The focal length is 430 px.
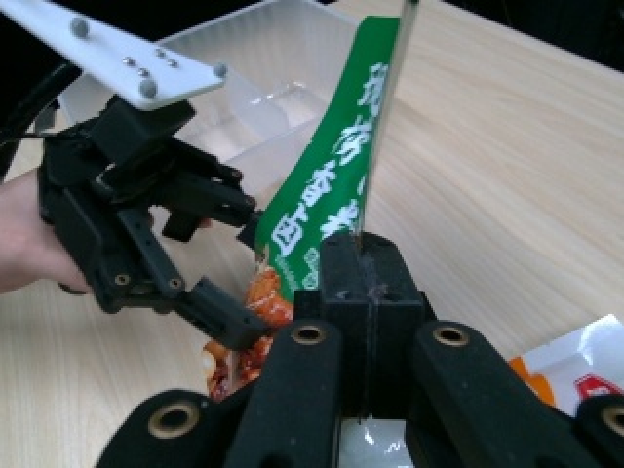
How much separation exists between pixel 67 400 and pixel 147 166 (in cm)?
16.5

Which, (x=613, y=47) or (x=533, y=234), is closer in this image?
(x=533, y=234)

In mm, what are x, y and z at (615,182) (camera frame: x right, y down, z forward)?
(231, -39, 321)

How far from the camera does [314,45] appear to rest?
0.42m

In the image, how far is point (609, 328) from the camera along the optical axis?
0.754 feet

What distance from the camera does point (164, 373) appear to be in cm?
27.0

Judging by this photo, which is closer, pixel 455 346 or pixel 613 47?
pixel 455 346

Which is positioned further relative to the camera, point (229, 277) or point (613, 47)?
point (613, 47)

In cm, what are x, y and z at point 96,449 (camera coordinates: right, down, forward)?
(-12.5, 12.5, 24.4)

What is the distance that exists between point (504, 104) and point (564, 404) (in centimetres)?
29.3

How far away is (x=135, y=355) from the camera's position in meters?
0.28

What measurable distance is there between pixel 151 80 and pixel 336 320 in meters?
0.14

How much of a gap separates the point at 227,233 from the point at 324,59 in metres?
0.20

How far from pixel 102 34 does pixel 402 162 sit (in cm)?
25.3

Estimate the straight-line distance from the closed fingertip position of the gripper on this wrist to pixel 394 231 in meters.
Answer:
0.21

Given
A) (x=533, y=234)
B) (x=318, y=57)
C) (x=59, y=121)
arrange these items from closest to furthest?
(x=533, y=234) < (x=318, y=57) < (x=59, y=121)

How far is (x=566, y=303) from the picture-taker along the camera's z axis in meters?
0.26

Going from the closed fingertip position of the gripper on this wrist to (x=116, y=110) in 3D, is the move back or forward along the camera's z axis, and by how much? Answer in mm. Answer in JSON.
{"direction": "forward", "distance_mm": 70}

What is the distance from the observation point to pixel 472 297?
0.901ft

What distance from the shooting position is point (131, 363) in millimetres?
278

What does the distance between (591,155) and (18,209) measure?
405 mm

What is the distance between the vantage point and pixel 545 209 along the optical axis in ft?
1.03

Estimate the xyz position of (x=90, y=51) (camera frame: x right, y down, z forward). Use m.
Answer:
(-0.091, -0.075, 0.172)

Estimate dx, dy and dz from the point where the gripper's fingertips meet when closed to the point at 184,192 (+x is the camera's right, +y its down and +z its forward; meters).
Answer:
(-0.078, -0.029, 0.118)

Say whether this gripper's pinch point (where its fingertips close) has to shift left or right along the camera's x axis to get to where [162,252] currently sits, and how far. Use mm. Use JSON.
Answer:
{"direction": "left", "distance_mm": 77}

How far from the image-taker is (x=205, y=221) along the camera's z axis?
0.26 metres

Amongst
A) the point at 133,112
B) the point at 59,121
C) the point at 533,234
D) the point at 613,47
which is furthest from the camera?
the point at 613,47
